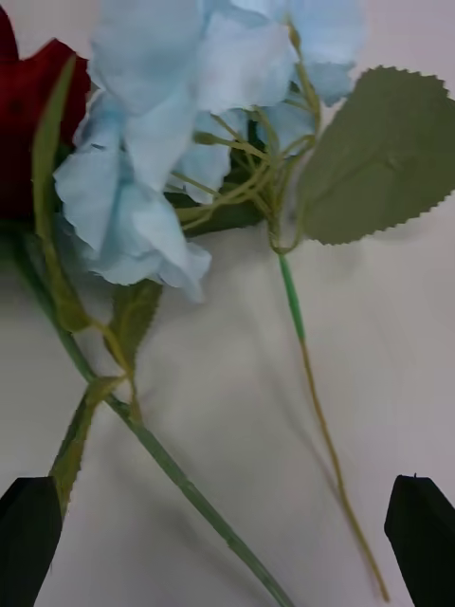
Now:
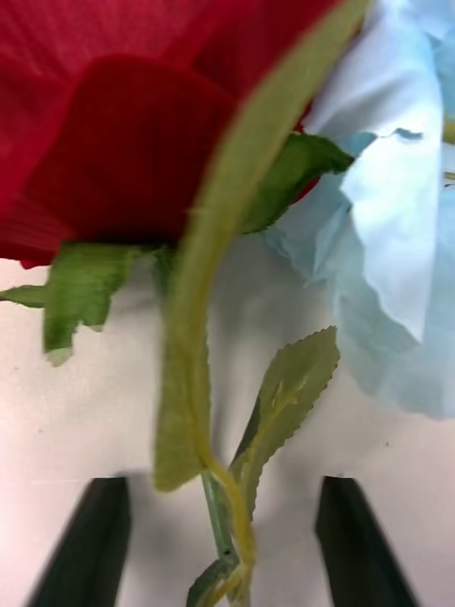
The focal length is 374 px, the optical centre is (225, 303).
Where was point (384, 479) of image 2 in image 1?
[191, 386]
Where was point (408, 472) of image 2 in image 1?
[206, 383]
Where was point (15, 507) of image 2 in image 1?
out of view
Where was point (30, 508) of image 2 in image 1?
out of view
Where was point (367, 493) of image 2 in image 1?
[179, 395]
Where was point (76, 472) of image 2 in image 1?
out of view
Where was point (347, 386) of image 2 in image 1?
[172, 325]
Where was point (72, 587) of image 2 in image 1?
out of view
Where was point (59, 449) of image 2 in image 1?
out of view
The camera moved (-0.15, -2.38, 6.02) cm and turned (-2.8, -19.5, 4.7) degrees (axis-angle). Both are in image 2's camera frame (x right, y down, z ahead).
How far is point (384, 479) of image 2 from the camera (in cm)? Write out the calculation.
Match in image 1: (191, 386)
Lens distortion: small
With the camera's turn undone = (191, 386) rotated by (2.8, 19.5, -4.7) degrees = (326, 366)
Shift in y = 366 - 479 = -113 px
Pixels from centre = 366 - 303 = 63 px
Depth = (focal length * move down - pixels from centre * move ahead) / shift = (374 * (-2.38) - 63 * 6.02) / (-113) = (-890.12 - 379.26) / (-113) = -1269.38 / (-113) = 11.2 cm
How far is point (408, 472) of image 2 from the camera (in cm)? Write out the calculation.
Match in image 1: (206, 383)
Lens distortion: small
With the camera's turn undone = (206, 383) rotated by (2.8, 19.5, -4.7) degrees = (342, 363)
Shift in y = 363 - 472 = -109 px
Pixels from centre = 363 - 303 = 60 px
Depth = (focal length * move down - pixels from centre * move ahead) / shift = (374 * (-2.38) - 60 * 6.02) / (-109) = (-890.12 - 361.2) / (-109) = -1251.32 / (-109) = 11.5 cm
